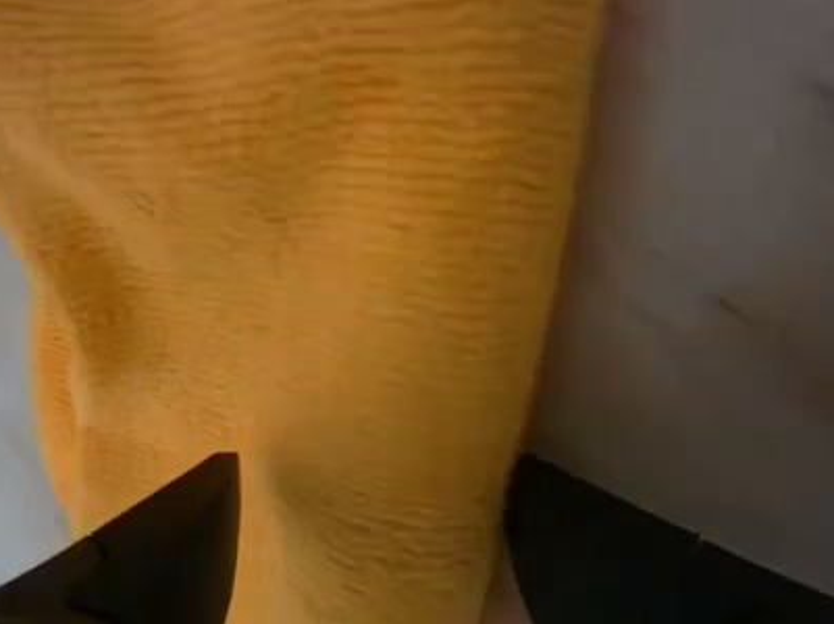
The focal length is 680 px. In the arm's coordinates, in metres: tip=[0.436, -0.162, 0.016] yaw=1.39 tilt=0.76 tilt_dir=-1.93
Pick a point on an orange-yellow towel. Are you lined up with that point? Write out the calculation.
Orange-yellow towel: at (271, 163)
Where the gripper would land if lowered straight down: (387, 493)
Offset right in the image ≈ -0.020 m
Offset up in the image ≈ 0.052 m
Image right, in the arm's axes = (cos(yaw), sin(yaw)) = (cos(1.39), sin(1.39)) = (0.180, 0.984)
Image up, in the arm's axes = (-sin(yaw), cos(yaw)) = (-0.984, 0.180)
Move = offset right · image right + offset up · image up = -0.020 · (0.180, 0.984) + 0.052 · (-0.984, 0.180) = (-0.055, -0.010) m
New position = tip + move = (0.436, -0.162) + (-0.055, -0.010) = (0.381, -0.172) m
Distance to move = √((-0.055)² + (-0.010)²) = 0.056 m
Lined up (within 0.02 m)? 0.056 ≥ 0.02, so no
